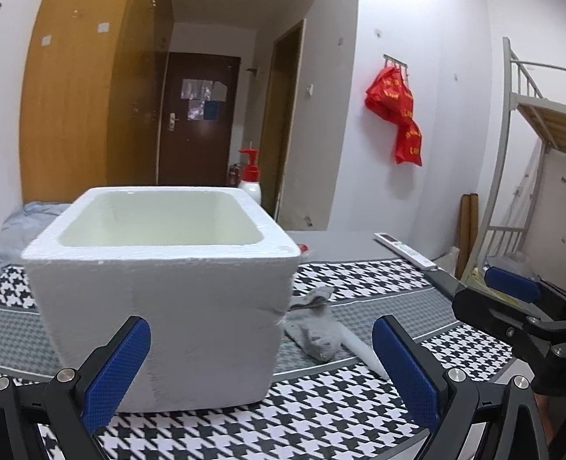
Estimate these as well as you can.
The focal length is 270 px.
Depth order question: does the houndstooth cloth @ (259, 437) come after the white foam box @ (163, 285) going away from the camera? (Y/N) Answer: Y
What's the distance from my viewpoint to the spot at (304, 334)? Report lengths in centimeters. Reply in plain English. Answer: The spot at (304, 334) lies at roughly 31.3 cm from the camera.
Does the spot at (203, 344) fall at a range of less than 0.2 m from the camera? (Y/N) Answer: Y
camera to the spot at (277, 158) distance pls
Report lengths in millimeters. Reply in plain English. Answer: The camera is separated from the spot at (277, 158) by 2875 mm.
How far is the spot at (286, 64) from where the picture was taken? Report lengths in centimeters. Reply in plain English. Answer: The depth of the spot at (286, 64) is 247.2 cm.
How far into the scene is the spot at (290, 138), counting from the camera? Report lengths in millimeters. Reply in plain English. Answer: The spot at (290, 138) sits 2135 mm from the camera.
